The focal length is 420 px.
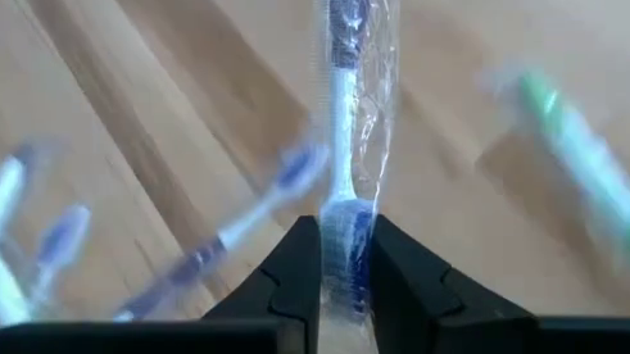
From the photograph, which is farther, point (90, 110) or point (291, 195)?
point (90, 110)

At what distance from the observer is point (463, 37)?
201 mm

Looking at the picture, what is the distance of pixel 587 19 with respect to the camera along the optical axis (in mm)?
195

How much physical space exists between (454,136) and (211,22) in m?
0.141

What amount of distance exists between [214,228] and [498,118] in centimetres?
14.0

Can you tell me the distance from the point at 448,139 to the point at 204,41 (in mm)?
135

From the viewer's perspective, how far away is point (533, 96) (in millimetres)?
190

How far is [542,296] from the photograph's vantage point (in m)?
0.171

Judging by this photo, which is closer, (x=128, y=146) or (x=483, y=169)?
(x=483, y=169)

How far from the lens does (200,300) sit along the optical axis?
0.187 metres

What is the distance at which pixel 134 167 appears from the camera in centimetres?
20.7

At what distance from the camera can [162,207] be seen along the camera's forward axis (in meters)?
0.201

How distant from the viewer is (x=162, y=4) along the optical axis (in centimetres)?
22.9

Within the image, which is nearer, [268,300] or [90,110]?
[268,300]

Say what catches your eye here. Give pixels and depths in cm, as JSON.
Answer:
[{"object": "wrapped toothbrush", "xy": [345, 81], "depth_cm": 11.1}]

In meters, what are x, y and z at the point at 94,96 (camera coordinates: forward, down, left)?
(0.220, -0.043, 0.120)

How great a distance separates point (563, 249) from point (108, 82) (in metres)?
0.235

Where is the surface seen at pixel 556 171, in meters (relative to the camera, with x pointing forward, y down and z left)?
(0.181, -0.003, -0.104)
